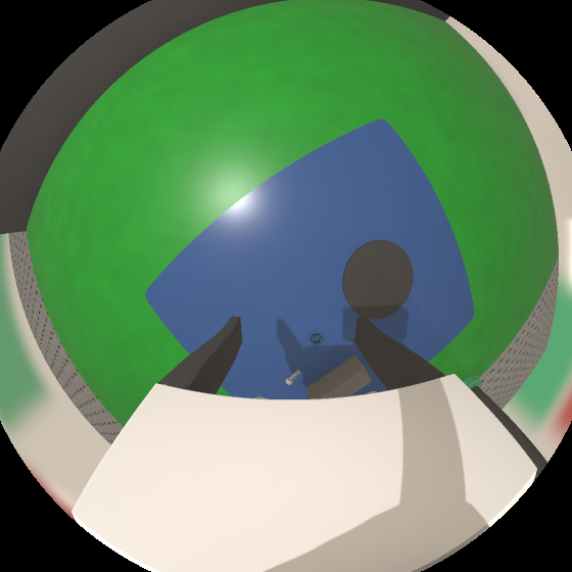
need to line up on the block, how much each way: 2.1 inches to the right, then 3.8 inches down
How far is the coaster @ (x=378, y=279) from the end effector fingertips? about 4.8 inches
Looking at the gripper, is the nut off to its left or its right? right
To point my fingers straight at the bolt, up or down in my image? down
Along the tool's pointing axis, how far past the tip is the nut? about 2.8 inches
